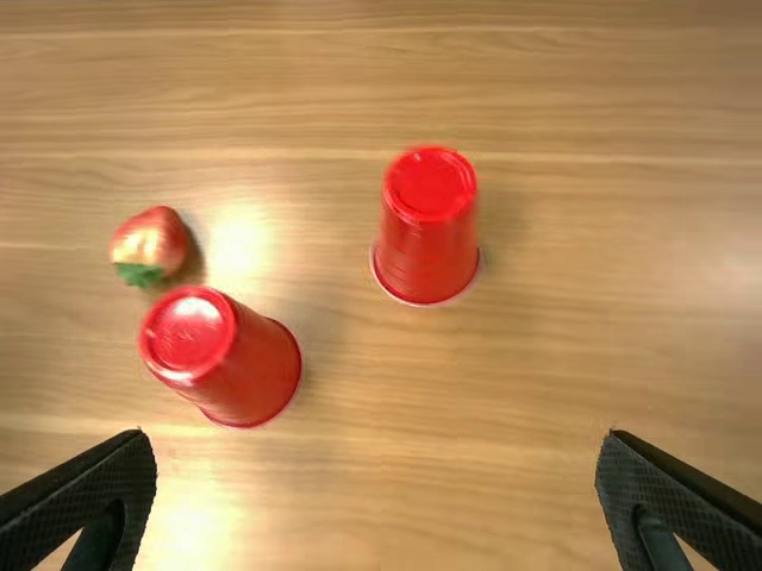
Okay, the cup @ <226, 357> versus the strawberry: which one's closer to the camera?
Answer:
The cup
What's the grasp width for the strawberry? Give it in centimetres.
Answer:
6.5 centimeters
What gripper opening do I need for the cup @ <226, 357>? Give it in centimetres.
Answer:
7.2 centimeters
